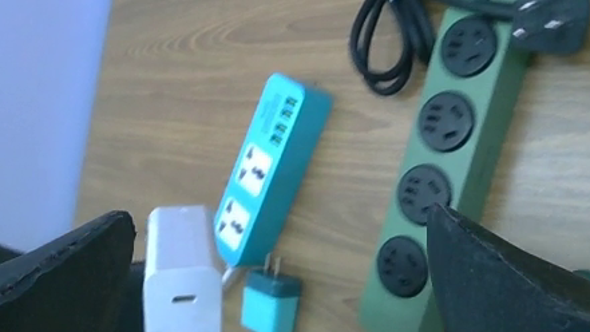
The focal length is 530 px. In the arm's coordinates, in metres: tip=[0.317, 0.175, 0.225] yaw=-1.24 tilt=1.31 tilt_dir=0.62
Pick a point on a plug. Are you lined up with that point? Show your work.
Plug: at (182, 288)
Spot straight below the gripper: (561, 261)
Gap right in the image ≈ -0.067 m
Gap up in the image ≈ -0.015 m
Image right, in the arm's axes = (cos(yaw), sin(yaw)) = (cos(-1.24), sin(-1.24)) = (0.325, -0.946)
Image up, in the arm's axes = (-sin(yaw), cos(yaw)) = (0.946, 0.325)
Move = gap right · image right + gap up · image up = -0.067 · (0.325, -0.946) + (-0.015) · (0.946, 0.325) = (-0.036, 0.059) m
Target = tip + move = (0.317, 0.175) + (-0.036, 0.059) = (0.281, 0.234) m
Length of the move = √((-0.036)² + 0.059²) = 0.069 m
Lined up (within 0.02 m)? 0.069 ≥ 0.02, so no
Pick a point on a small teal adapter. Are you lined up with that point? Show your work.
Small teal adapter: at (270, 301)
Spot straight below the gripper: (561, 261)
Gap right in the image ≈ -0.200 m
Gap up in the image ≈ -0.015 m
Image right, in the arm's axes = (cos(yaw), sin(yaw)) = (cos(-1.24), sin(-1.24)) = (0.325, -0.946)
Image up, in the arm's axes = (-sin(yaw), cos(yaw)) = (0.946, 0.325)
Move = gap right · image right + gap up · image up = -0.200 · (0.325, -0.946) + (-0.015) · (0.946, 0.325) = (-0.079, 0.184) m
Target = tip + move = (0.317, 0.175) + (-0.079, 0.184) = (0.238, 0.359) m
Length of the move = √((-0.079)² + 0.184²) = 0.200 m
Lined up (within 0.02 m)? 0.200 ≥ 0.02, so no
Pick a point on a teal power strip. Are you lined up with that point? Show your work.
Teal power strip: at (268, 161)
Spot straight below the gripper: (561, 261)
Gap right in the image ≈ -0.193 m
Gap up in the image ≈ 0.091 m
Image right, in the arm's axes = (cos(yaw), sin(yaw)) = (cos(-1.24), sin(-1.24)) = (0.325, -0.946)
Image up, in the arm's axes = (-sin(yaw), cos(yaw)) = (0.946, 0.325)
Move = gap right · image right + gap up · image up = -0.193 · (0.325, -0.946) + 0.091 · (0.946, 0.325) = (0.023, 0.212) m
Target = tip + move = (0.317, 0.175) + (0.023, 0.212) = (0.340, 0.387) m
Length of the move = √(0.023² + 0.212²) = 0.213 m
Lined up (within 0.02 m)? 0.213 ≥ 0.02, so no
